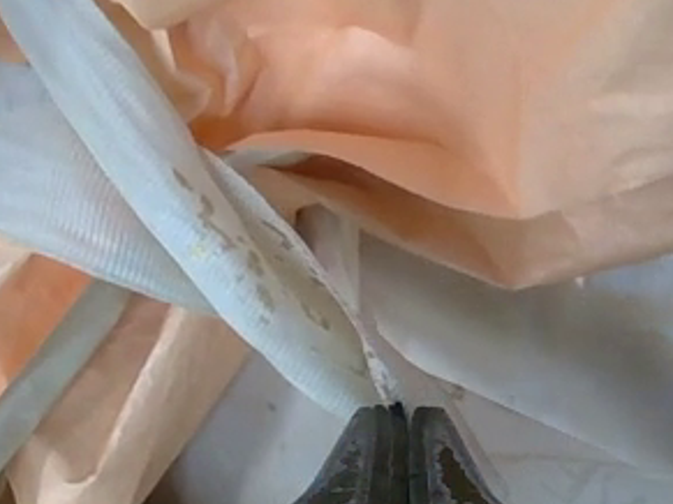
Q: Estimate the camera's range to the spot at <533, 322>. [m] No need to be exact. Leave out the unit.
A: 0.17
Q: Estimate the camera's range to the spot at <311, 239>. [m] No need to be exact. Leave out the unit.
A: 0.19
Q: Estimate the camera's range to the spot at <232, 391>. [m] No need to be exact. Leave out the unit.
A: 0.21
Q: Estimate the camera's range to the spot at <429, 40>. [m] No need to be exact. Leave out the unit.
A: 0.13
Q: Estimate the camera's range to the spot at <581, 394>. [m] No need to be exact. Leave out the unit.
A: 0.17
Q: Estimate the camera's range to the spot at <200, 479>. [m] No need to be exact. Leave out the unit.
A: 0.21
